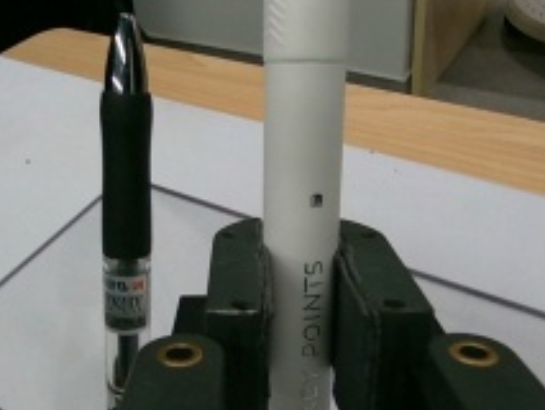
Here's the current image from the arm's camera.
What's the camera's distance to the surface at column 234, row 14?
Around 160.2cm.

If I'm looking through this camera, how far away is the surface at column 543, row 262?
Around 23.8cm.

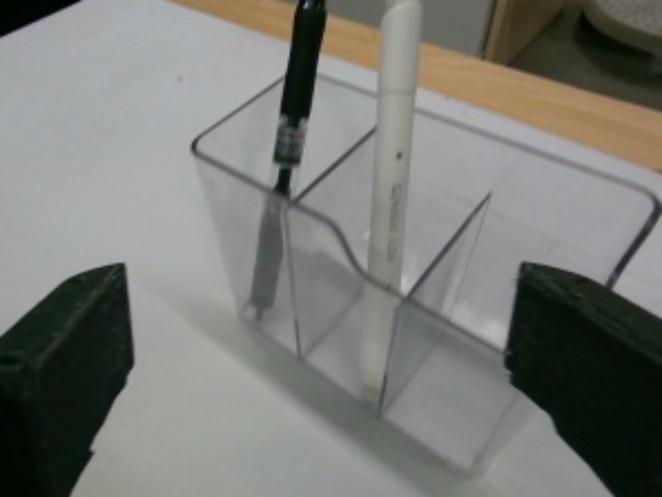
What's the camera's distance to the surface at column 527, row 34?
Around 158.8cm.

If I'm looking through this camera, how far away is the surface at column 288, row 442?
Around 19.5cm.

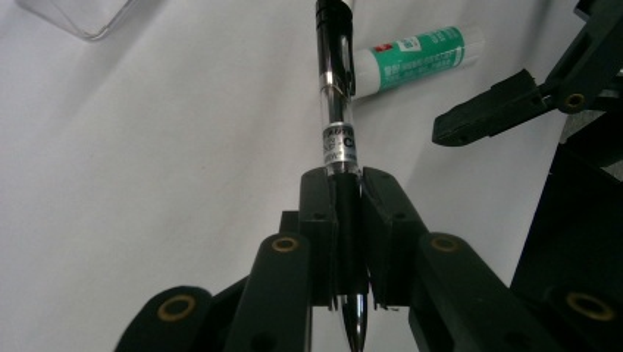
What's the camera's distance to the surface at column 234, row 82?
Around 19.1cm.

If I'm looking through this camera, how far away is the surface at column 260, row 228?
Around 17.2cm.

